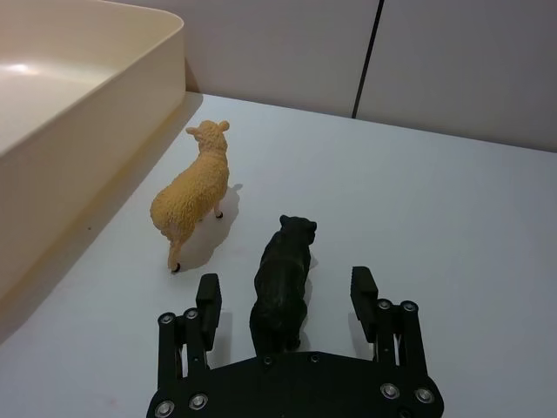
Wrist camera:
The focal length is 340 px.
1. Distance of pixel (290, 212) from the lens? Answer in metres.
0.279 m.
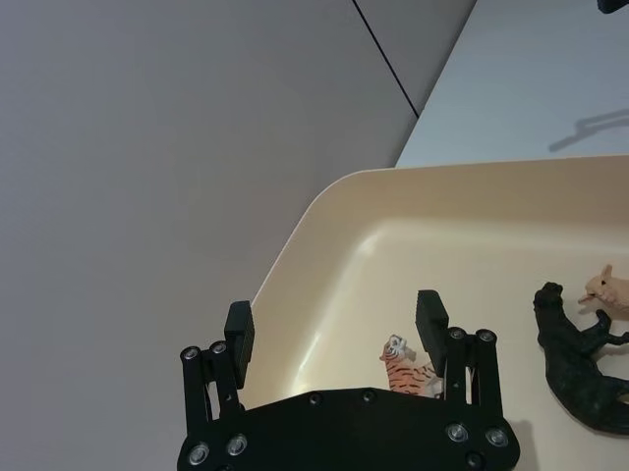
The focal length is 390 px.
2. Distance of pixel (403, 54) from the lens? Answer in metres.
0.477 m.
